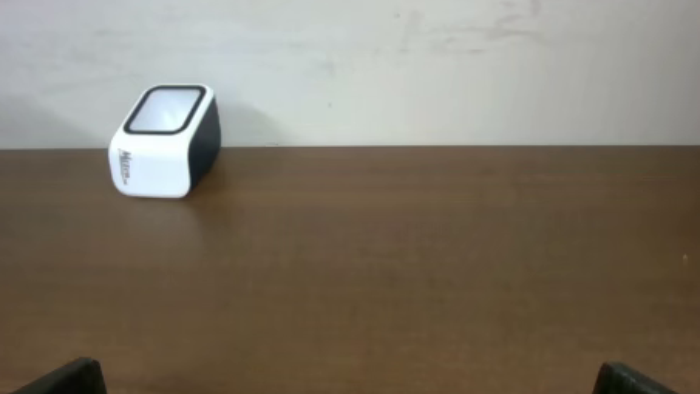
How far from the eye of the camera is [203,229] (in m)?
0.474

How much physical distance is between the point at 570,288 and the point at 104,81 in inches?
22.80

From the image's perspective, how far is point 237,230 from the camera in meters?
0.469

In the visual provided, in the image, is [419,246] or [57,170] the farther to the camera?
[57,170]

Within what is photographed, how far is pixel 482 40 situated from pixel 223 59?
12.03 inches

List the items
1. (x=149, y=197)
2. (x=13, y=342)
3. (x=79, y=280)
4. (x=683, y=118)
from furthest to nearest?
(x=683, y=118) → (x=149, y=197) → (x=79, y=280) → (x=13, y=342)

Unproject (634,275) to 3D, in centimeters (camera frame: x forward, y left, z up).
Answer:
(38.6, -22.0, -6.1)

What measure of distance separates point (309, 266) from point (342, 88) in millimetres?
271

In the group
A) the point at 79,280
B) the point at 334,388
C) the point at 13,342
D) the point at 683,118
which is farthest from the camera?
the point at 683,118

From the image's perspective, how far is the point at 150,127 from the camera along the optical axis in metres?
0.530

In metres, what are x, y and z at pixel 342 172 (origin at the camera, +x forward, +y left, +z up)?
(0.572, 0.009, 0.028)

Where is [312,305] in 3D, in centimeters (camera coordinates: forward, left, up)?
(37.2, 2.7, -8.0)

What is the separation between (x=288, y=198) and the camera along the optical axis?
52.0 centimetres

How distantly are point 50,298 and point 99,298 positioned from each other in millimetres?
41

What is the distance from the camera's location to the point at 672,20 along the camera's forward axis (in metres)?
0.547

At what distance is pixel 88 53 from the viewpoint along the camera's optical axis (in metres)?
0.612

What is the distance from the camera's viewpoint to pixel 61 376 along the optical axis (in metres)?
0.082

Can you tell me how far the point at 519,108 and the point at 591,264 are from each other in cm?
26.1

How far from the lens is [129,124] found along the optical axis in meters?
0.538

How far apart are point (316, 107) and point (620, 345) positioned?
0.424 metres

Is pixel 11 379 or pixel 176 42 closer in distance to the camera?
pixel 11 379

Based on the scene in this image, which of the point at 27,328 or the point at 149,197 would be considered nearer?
the point at 27,328

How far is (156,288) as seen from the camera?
0.398m
